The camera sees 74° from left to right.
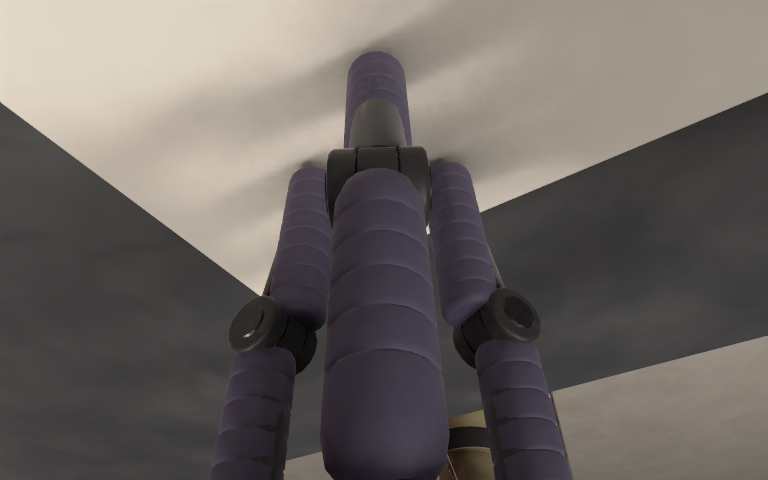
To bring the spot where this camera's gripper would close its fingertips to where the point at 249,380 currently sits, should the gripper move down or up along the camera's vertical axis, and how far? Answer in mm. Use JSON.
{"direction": "down", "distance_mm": 44}

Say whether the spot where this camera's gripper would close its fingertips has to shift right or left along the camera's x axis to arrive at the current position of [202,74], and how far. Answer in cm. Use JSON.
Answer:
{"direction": "left", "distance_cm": 4.4}

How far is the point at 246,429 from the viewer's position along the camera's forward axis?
9.7 centimetres

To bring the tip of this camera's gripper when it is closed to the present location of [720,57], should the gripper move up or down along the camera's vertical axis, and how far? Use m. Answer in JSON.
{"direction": "up", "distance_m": 0.029}

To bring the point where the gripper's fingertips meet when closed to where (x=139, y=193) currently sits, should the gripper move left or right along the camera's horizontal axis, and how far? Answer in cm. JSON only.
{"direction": "left", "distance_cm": 7.3}

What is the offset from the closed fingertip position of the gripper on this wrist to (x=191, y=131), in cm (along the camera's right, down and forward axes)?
(-5.1, -1.3, 0.6)

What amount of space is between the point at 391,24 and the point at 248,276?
10.5 cm

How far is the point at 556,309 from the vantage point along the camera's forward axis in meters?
0.216

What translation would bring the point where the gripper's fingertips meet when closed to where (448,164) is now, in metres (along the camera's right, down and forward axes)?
(0.019, -0.005, 0.010)

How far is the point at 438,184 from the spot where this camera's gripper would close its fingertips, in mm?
17

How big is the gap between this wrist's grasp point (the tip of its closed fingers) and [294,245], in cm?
2.8

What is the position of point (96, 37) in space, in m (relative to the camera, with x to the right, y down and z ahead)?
(-0.067, -0.047, 0.119)

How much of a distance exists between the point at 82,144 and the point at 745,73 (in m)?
0.175

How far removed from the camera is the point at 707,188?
0.548 ft

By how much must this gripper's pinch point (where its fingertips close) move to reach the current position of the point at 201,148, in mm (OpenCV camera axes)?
(-50, -10, 11)

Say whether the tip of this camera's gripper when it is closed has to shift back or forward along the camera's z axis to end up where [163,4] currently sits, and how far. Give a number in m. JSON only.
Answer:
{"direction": "back", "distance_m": 0.018}

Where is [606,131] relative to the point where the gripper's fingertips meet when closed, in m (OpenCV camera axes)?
(0.062, -0.014, 0.008)

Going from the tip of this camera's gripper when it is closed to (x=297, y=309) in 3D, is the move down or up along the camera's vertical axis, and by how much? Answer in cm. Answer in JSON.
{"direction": "down", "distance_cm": 3.1}

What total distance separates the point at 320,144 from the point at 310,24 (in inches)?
1.33

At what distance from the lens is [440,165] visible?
0.142m
